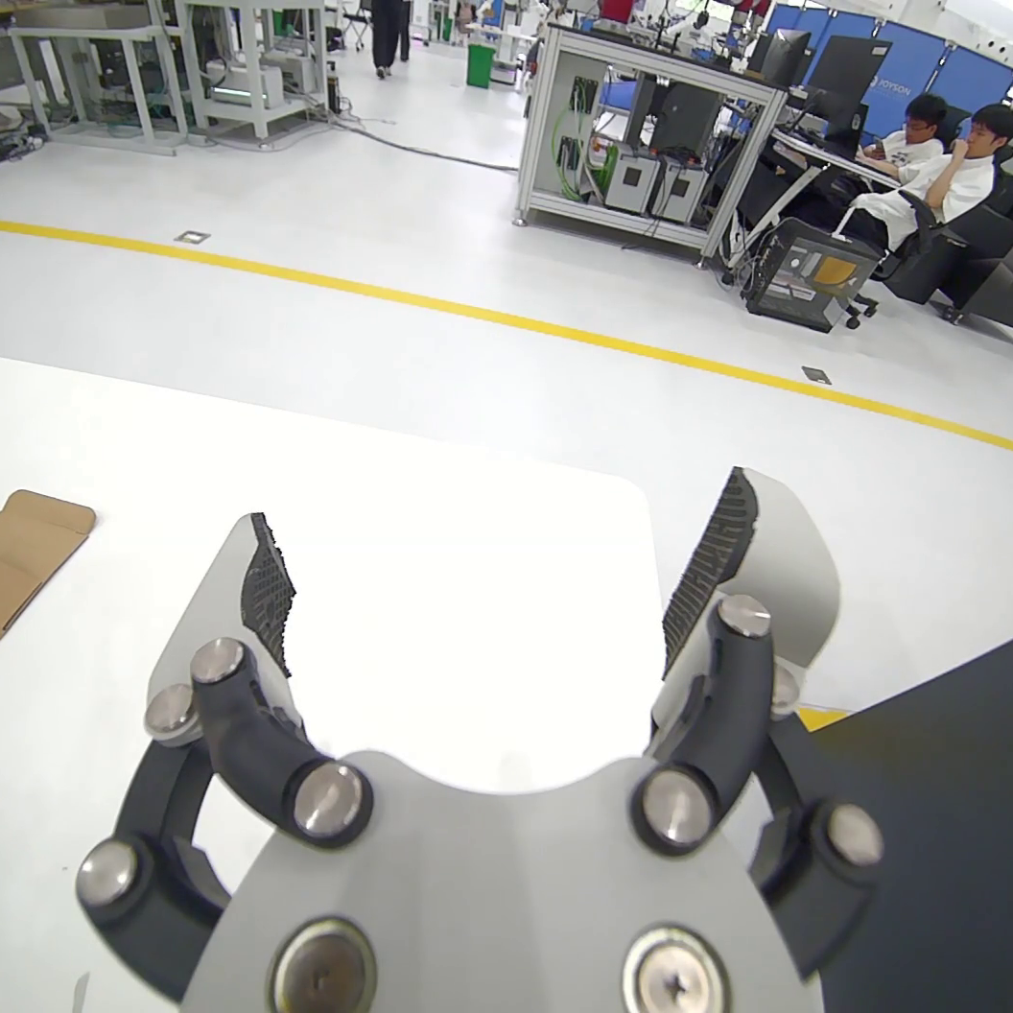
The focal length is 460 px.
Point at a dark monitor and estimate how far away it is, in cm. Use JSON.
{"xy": [849, 64], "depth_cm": 187.6}
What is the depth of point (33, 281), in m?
1.683
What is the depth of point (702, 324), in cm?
216.9
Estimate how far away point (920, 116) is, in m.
2.306
